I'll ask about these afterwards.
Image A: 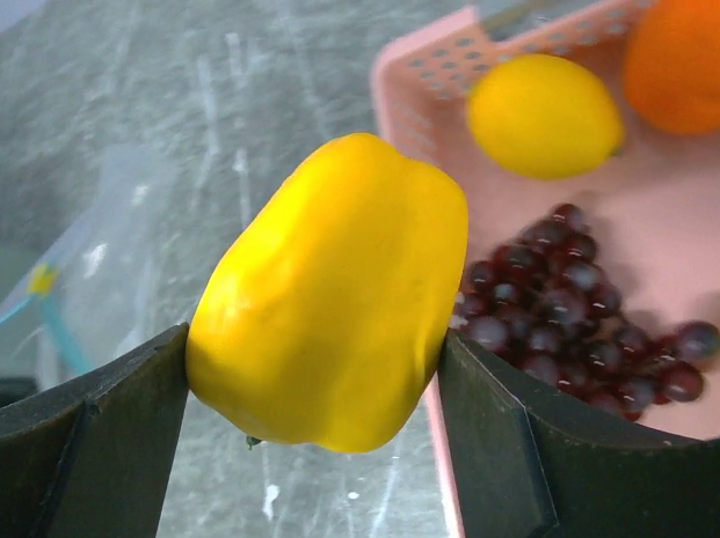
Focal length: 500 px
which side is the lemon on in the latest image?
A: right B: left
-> A
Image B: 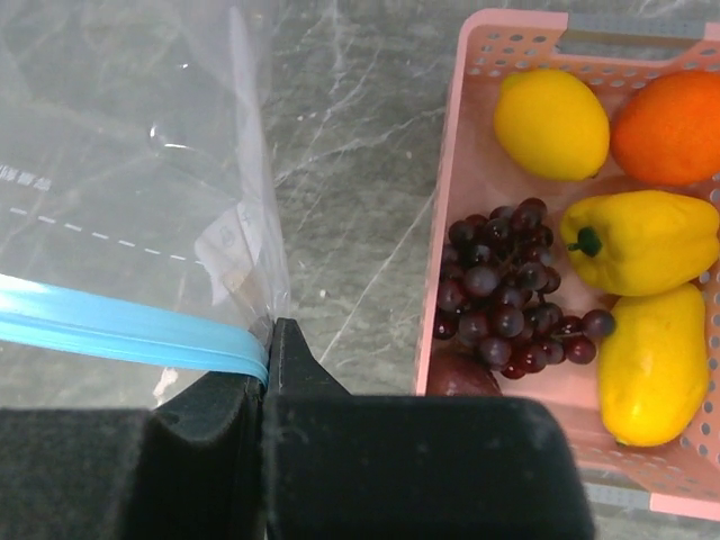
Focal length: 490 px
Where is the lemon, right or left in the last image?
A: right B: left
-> A
